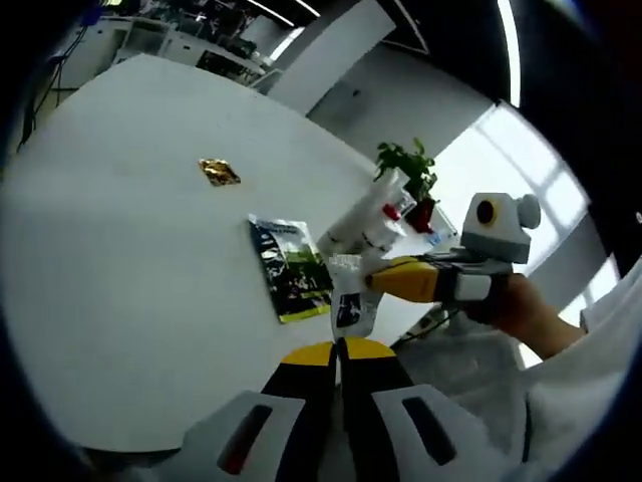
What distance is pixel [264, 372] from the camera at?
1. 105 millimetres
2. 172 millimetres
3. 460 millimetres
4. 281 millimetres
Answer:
2.
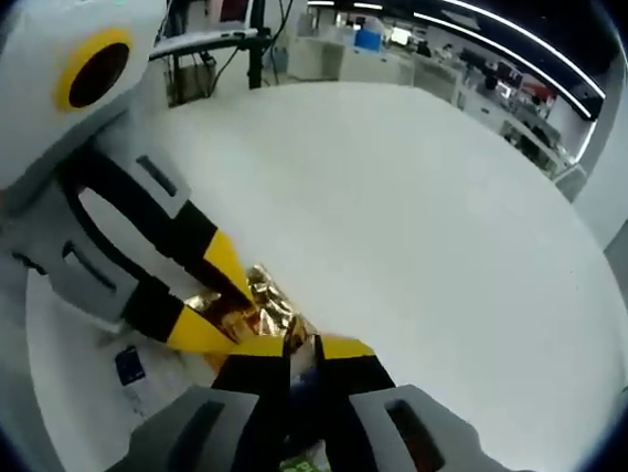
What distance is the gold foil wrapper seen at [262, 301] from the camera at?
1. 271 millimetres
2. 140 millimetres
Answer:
2.
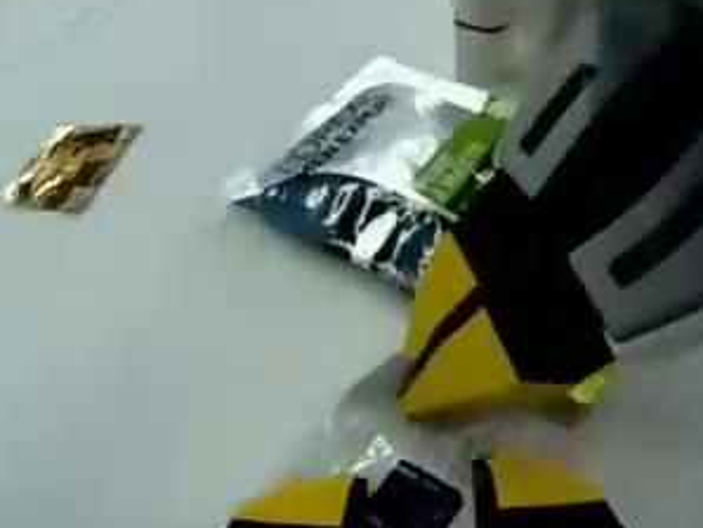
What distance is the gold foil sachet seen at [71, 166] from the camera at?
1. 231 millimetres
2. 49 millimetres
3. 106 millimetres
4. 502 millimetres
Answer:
1.
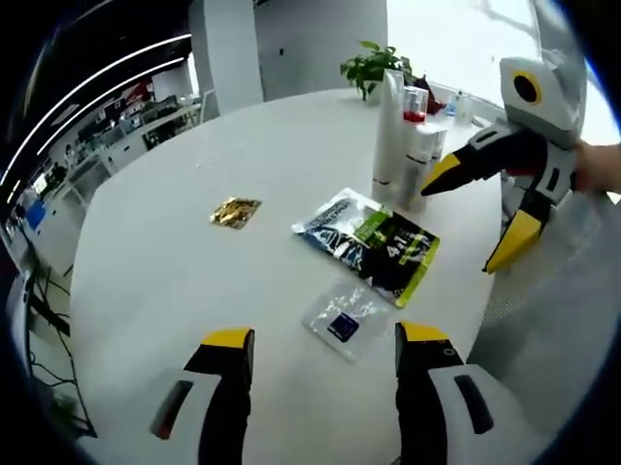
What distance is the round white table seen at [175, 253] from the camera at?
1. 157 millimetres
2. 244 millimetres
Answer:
2.
